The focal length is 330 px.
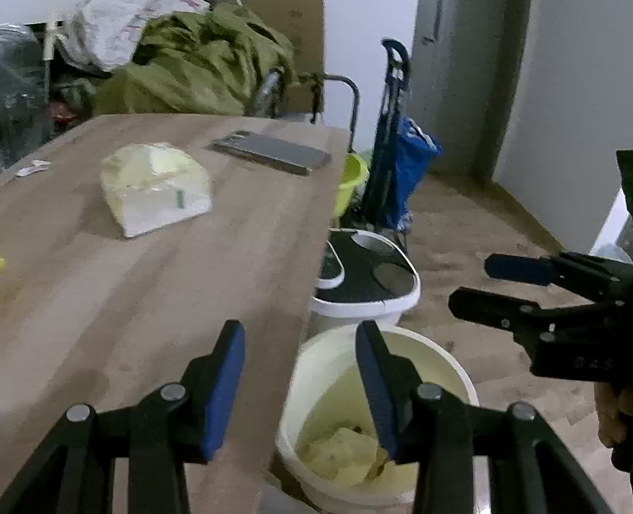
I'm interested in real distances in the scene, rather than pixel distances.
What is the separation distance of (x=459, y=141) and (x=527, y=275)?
99.20 inches

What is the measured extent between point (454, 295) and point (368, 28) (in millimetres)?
1944

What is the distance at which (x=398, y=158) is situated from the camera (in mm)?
1182

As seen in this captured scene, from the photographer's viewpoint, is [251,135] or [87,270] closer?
[87,270]

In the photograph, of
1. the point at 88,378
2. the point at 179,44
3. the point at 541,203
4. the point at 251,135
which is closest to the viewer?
the point at 88,378

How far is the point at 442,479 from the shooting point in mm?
50

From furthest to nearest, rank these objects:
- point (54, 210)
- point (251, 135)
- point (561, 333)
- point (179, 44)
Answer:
point (179, 44) → point (251, 135) → point (54, 210) → point (561, 333)

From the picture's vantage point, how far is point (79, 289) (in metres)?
0.21

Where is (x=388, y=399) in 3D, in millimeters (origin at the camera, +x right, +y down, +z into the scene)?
(19, 37, 78)

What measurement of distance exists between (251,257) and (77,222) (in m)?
0.20

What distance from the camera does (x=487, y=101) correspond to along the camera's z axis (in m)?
2.11

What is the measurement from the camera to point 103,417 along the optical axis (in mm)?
66

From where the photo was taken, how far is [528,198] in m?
1.98

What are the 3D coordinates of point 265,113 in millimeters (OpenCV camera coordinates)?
(-125, -361, 758)

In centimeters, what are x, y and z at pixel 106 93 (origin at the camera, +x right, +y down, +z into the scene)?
(-49.0, -38.2, 57.9)

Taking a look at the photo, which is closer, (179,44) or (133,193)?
(133,193)

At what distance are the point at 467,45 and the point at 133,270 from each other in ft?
8.41

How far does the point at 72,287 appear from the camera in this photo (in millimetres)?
214

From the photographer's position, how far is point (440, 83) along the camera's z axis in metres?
2.03

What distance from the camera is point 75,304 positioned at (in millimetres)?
202

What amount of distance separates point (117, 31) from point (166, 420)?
0.97 m

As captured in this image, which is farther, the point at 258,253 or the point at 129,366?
the point at 258,253

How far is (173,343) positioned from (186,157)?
19.3 centimetres
